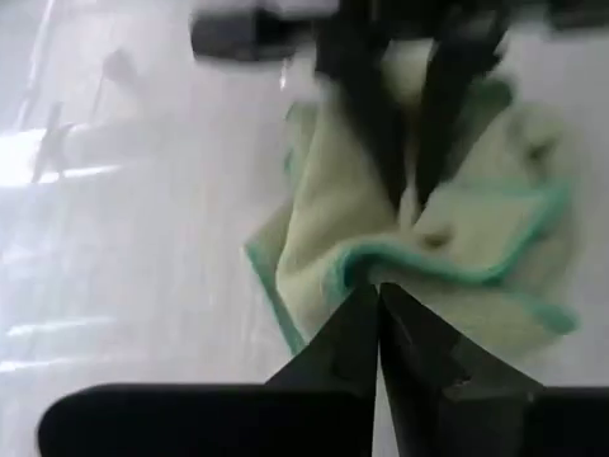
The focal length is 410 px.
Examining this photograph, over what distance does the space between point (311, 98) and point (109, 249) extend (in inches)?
5.90

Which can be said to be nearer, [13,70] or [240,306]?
[240,306]

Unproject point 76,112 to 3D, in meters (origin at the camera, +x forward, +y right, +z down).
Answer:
(0.307, -0.161, -0.083)

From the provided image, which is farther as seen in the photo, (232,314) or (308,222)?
(232,314)

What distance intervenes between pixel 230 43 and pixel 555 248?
0.170 meters

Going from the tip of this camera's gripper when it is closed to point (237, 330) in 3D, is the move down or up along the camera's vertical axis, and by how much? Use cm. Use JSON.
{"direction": "down", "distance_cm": 3.0}

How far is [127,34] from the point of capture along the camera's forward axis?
1.104 feet

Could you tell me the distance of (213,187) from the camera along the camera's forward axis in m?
0.247

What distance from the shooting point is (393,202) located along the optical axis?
0.576 ft

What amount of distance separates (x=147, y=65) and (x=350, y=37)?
20.8 centimetres

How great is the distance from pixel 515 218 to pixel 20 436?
0.249 metres

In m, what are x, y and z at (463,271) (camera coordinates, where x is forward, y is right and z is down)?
(0.154, 0.062, 0.016)

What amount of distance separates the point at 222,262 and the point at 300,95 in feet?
0.386

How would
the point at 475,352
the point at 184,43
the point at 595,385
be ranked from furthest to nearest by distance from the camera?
1. the point at 184,43
2. the point at 595,385
3. the point at 475,352

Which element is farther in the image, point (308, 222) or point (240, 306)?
point (240, 306)

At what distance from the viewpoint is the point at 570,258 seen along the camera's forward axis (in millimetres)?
179

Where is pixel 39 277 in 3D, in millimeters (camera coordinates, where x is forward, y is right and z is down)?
(248, -151, 28)

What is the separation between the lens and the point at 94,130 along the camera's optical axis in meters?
0.294

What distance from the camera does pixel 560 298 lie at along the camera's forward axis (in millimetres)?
172

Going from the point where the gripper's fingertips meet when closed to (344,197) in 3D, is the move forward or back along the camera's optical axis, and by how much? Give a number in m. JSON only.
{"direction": "forward", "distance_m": 0.064}

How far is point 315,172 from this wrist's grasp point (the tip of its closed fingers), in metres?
0.083

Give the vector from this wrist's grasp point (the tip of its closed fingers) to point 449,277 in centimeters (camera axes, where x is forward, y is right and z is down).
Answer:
(4.6, 3.6, -0.1)

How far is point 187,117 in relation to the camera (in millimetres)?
279

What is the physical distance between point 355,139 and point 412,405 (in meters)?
0.127

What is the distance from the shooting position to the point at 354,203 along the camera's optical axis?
0.172m

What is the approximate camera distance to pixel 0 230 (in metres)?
0.272

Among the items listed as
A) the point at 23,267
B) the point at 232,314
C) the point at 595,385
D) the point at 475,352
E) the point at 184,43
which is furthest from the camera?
the point at 184,43
